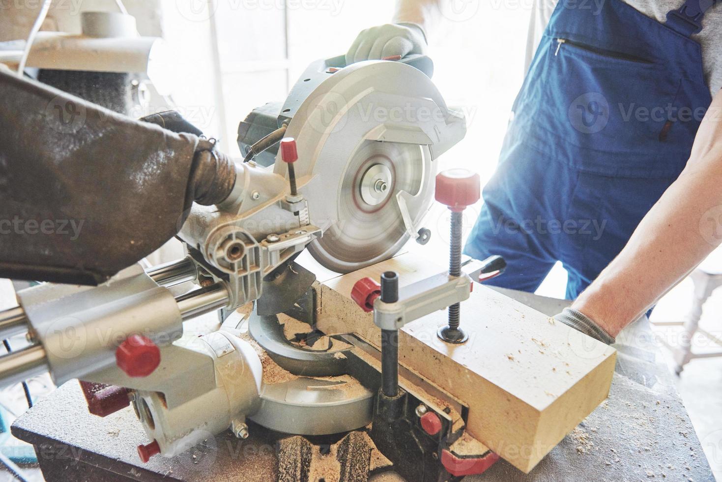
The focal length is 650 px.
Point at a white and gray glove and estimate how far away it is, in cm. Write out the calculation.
Location: (387, 42)
Endpoints: (346, 52), (425, 35)
Size in pixels = √((425 − 346)² + (52 − 35)²) = 81 px
Physical size ≈ 11.2 cm
Distance = focal length × physical size ÷ size in pixels = 650 × 11.2 ÷ 81 = 89.9 cm
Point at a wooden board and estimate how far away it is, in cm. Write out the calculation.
Location: (493, 362)
Endpoints: (322, 282), (592, 409)
Size in pixels = √((592 − 322)² + (409 − 282)²) = 298 px
Physical size ≈ 30.2 cm
Distance = focal length × physical size ÷ size in pixels = 650 × 30.2 ÷ 298 = 65.9 cm
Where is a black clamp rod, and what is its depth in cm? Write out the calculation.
Location: (389, 339)
Endpoints: (389, 271), (389, 397)
Size in pixels = 397 − 271 = 126 px
Physical size ≈ 12.3 cm
Distance = focal length × physical size ÷ size in pixels = 650 × 12.3 ÷ 126 = 63.5 cm
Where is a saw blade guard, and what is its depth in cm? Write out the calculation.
Location: (369, 159)
Endpoints: (340, 272), (395, 62)
Size in pixels = √((395 − 340)² + (272 − 62)²) = 217 px
Physical size ≈ 24.9 cm
Distance = focal length × physical size ÷ size in pixels = 650 × 24.9 ÷ 217 = 74.6 cm
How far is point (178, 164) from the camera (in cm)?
56.4
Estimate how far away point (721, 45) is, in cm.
86.2
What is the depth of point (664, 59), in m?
0.936
